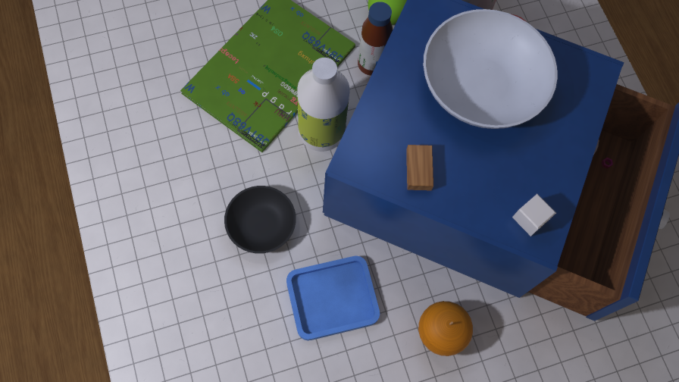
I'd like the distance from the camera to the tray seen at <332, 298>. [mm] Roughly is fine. approximately 926 mm
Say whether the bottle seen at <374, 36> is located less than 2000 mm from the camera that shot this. yes
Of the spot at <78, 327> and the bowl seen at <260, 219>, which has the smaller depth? the bowl seen at <260, 219>
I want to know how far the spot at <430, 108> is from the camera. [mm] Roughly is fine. approximately 868 mm
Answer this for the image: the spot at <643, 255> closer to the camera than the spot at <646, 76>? yes
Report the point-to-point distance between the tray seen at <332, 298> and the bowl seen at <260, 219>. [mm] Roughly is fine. approximately 145 mm
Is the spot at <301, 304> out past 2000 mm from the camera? no
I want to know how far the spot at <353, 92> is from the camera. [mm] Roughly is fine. approximately 1036 mm
